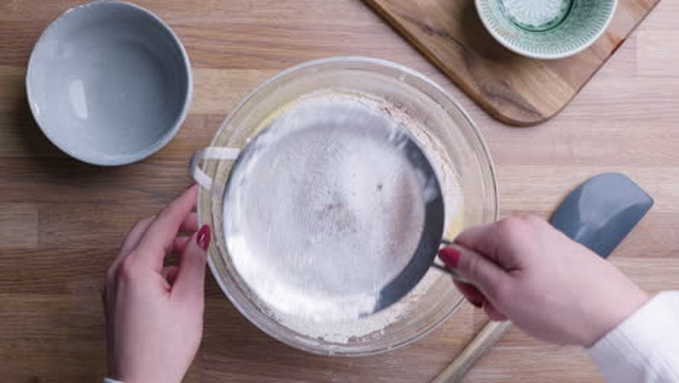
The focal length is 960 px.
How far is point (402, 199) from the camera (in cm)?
67.3
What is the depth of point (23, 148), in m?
0.740
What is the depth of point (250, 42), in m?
0.731
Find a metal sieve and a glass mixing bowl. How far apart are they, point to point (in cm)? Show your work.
Metal sieve: pixel (330, 208), depth ≈ 67.2 cm
Glass mixing bowl: pixel (443, 153), depth ≈ 72.8 cm
Offset across the image ≈ 9.4 cm
Depth offset = 72.8 − 67.2 = 5.6 cm
Straight-line distance = √(offset across the image² + depth offset²) = √(9.4² + 5.6²) = 10.9 cm
